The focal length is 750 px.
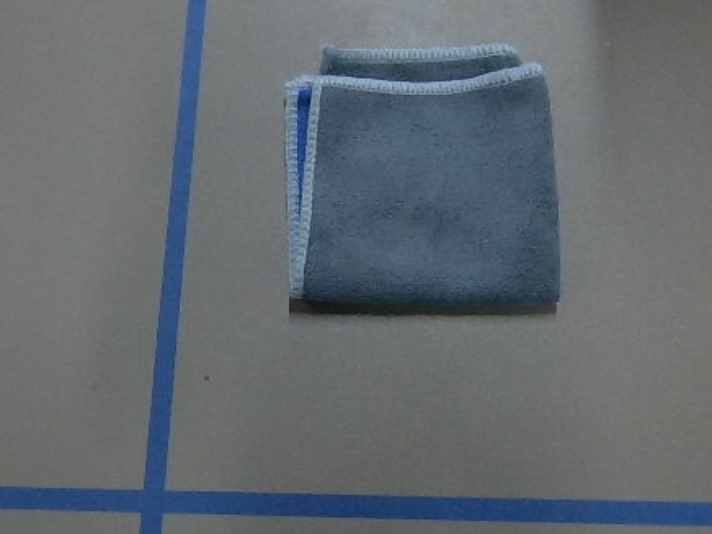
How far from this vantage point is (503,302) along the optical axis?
0.35 metres

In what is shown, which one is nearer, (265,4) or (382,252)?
(382,252)

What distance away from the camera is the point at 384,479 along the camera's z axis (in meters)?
0.33

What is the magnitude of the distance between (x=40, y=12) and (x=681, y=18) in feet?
1.12

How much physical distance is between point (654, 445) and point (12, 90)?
0.36 m

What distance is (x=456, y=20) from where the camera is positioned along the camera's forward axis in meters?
0.41

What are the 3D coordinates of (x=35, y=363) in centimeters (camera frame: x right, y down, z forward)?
(-15.4, 4.6, 35.0)

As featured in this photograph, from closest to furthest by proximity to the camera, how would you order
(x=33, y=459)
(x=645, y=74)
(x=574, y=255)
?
(x=33, y=459), (x=574, y=255), (x=645, y=74)

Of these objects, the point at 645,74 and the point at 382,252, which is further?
the point at 645,74

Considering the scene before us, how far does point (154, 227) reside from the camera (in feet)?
1.22

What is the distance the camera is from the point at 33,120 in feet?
1.29

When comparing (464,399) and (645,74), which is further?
(645,74)

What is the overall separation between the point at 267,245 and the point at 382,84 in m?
0.10

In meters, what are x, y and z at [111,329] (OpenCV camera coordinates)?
(-0.118, 0.030, 0.356)

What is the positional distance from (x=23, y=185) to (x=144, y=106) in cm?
7.5

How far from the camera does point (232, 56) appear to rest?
405mm

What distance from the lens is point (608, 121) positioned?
1.287ft

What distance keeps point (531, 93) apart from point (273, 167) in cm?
12.9

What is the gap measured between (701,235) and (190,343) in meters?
0.25

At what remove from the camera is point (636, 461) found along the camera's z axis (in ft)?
1.11

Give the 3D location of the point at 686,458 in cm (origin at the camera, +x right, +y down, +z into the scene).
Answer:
(14.4, 8.4, 33.8)

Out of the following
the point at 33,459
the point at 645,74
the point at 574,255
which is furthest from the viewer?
the point at 645,74

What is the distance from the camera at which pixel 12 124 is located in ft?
1.29
